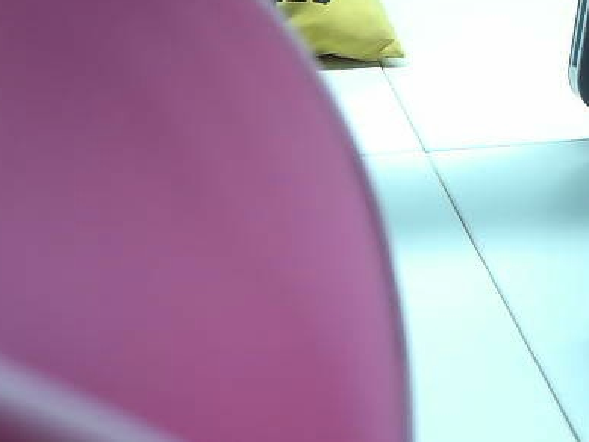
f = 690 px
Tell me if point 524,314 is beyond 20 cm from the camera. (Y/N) Y
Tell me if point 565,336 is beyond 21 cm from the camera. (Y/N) Y
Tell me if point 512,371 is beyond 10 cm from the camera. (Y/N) Y
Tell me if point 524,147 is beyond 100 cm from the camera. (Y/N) N
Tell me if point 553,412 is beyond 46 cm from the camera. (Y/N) N
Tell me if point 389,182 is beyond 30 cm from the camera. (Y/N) Y
